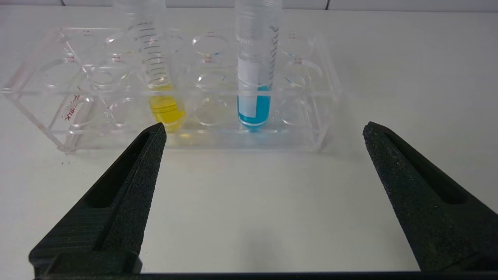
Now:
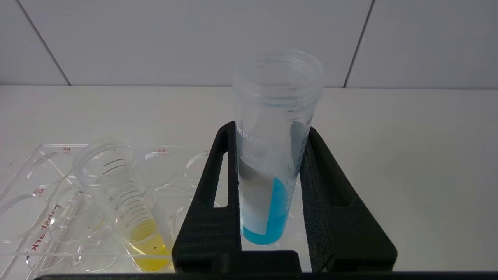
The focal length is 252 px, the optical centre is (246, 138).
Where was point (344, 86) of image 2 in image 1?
[326, 8]
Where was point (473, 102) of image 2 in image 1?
[439, 23]
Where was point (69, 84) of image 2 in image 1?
[63, 4]
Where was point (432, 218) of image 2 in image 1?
[393, 105]
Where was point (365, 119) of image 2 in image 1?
[344, 36]
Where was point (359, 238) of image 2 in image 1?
on the gripper
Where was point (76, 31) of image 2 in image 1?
out of view
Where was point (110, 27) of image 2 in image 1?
out of view
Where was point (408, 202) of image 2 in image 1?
[375, 94]
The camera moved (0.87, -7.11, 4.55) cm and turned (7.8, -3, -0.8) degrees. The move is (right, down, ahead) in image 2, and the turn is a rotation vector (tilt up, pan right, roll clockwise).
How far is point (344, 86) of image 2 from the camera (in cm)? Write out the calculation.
Match in image 1: (326, 8)
Lens distortion: small
With the camera's turn undone = (326, 8) rotated by (-7.8, 3, 0.8) degrees = (337, 48)
Disparity in y = 48 - 86 = -38 px
Pixels from centre = 48 - 138 = -90 px
Depth = (focal length * move down - pixels from centre * move ahead) / disparity = (252 * (-7.11) - (-90) * 4.55) / (-38) = (-1791.72 - (-409.5)) / (-38) = -1382.22 / (-38) = 36.4 cm
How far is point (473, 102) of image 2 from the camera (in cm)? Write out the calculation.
Match in image 1: (439, 23)
Lens distortion: small
With the camera's turn undone = (439, 23) rotated by (-7.8, 3, 0.8) degrees = (451, 61)
Disparity in y = 61 - 102 = -41 px
Pixels from centre = 61 - 138 = -77 px
Depth = (focal length * move down - pixels from centre * move ahead) / disparity = (252 * (-7.11) - (-77) * 4.55) / (-41) = (-1791.72 - (-350.35)) / (-41) = -1441.37 / (-41) = 35.2 cm
